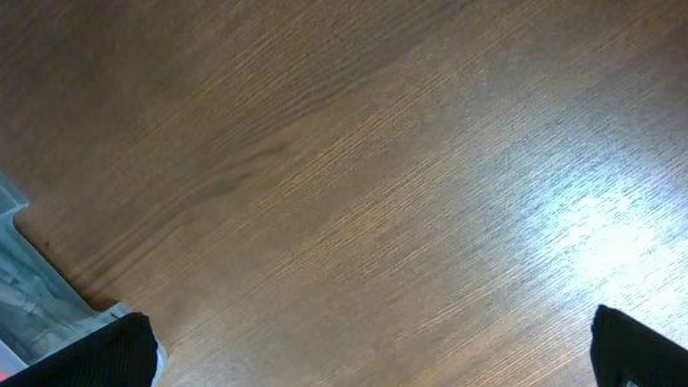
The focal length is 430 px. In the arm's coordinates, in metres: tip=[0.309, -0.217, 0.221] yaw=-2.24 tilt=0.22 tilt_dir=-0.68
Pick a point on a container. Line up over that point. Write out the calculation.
Container: pixel (15, 313)
Where the gripper would land: (356, 164)
Offset right in the picture ~ -0.264 m
Offset up in the picture ~ -0.116 m
Picture right, in the arm's axes = (cos(yaw), sin(yaw)) = (cos(-2.24), sin(-2.24)) = (-0.620, -0.784)
Picture up, in the arm's axes = (-sin(yaw), cos(yaw)) = (0.784, -0.620)
Move = offset right * picture right + offset up * picture up = -0.264 * (-0.620, -0.784) + (-0.116) * (0.784, -0.620) = (0.073, 0.279) m
Target = tip + move = (0.309, -0.217) + (0.073, 0.279) = (0.382, 0.062) m
Length of the move = sqrt(0.073**2 + 0.279**2) = 0.288 m
Already lined up (within 0.02 m)? 0.288 >= 0.02, so no
